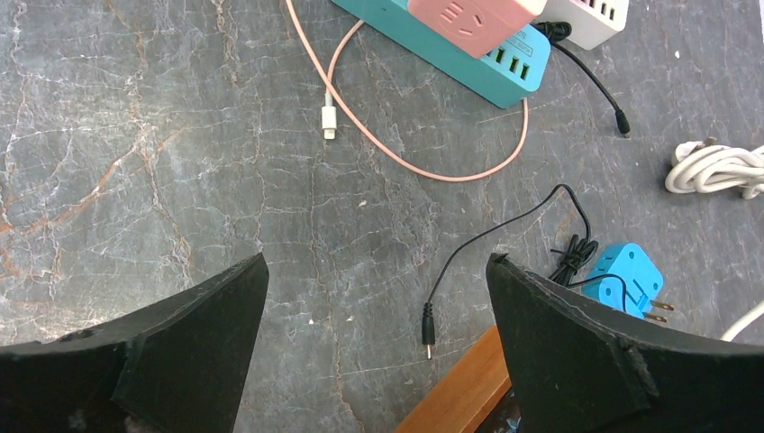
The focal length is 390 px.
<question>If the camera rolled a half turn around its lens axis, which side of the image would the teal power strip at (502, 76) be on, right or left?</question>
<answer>left</answer>
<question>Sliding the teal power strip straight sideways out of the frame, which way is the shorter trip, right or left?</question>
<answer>right</answer>
